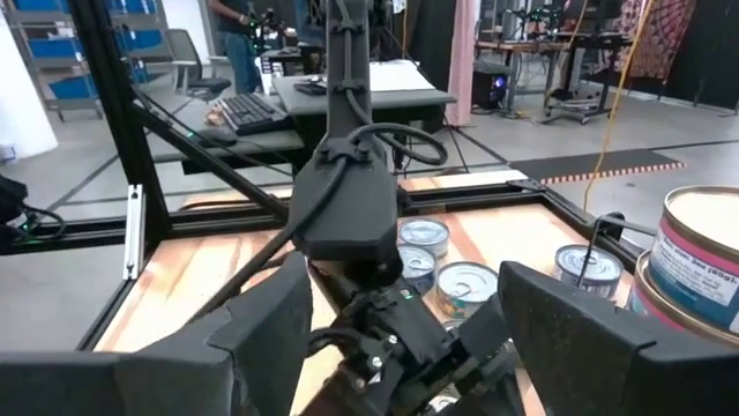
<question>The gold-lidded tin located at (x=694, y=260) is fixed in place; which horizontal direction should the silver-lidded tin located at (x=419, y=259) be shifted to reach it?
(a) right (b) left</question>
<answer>a</answer>
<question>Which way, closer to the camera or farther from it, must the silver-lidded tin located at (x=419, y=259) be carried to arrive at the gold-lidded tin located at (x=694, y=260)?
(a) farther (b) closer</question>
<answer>b</answer>
